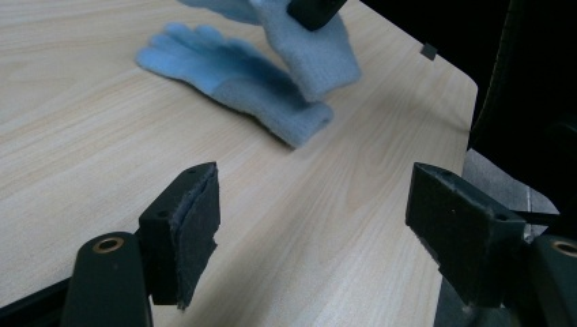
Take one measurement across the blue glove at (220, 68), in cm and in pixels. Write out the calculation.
Physical size ≈ 13.3 cm
Opposite edges: (158, 35), (325, 124)
Size in pixels = sqrt((325 - 158)^2 + (124 - 35)^2) = 189 px
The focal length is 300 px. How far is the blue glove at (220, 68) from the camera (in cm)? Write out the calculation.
Depth = focal length * physical size / size in pixels = 300 * 13.3 / 189 = 21.1 cm
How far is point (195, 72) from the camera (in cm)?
18.9
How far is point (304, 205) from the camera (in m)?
0.168
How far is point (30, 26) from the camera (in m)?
0.175
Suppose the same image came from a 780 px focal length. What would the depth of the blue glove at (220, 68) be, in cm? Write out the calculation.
Depth = focal length * physical size / size in pixels = 780 * 13.3 / 189 = 54.9 cm
